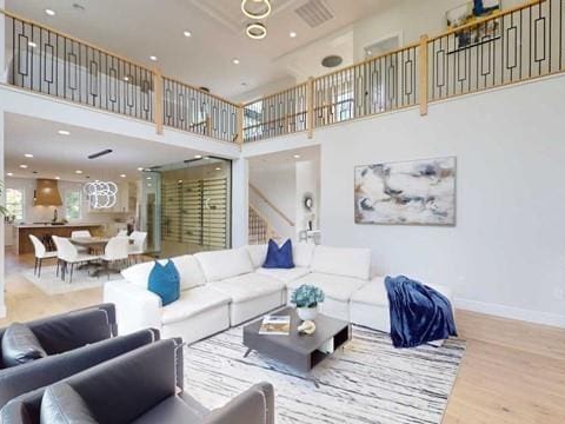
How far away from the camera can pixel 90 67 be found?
19.4ft

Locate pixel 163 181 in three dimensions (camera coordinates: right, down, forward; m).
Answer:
(-3.52, -0.88, 8.38)

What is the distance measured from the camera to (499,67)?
480 centimetres

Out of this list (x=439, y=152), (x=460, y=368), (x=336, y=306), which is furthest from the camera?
(x=439, y=152)

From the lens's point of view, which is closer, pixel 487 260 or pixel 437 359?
pixel 437 359

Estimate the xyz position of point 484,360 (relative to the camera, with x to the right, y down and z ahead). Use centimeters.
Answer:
(184, 136, 266)

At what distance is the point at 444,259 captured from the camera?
421 cm

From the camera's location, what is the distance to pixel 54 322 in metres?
1.89

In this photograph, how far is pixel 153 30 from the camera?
240 inches

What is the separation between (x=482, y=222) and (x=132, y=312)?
4386mm

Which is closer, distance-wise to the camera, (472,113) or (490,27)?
(472,113)

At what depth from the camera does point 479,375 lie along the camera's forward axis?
2.44 meters

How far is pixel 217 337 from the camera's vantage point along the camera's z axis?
10.1 feet

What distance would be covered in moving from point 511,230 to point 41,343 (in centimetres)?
493

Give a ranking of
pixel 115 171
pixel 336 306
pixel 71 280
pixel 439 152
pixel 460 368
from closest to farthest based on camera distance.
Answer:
pixel 460 368 < pixel 336 306 < pixel 439 152 < pixel 71 280 < pixel 115 171

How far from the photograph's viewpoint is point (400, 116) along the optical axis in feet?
15.2

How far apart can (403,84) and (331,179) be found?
2.17 metres

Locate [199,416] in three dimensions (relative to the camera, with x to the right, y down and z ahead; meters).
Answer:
(-0.40, 0.98, 1.38)

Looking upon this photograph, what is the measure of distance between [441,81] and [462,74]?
1.02 ft

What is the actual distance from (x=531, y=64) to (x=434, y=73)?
1.32 metres

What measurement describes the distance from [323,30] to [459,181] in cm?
452

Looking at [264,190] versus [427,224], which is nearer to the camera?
[427,224]

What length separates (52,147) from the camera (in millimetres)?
5560
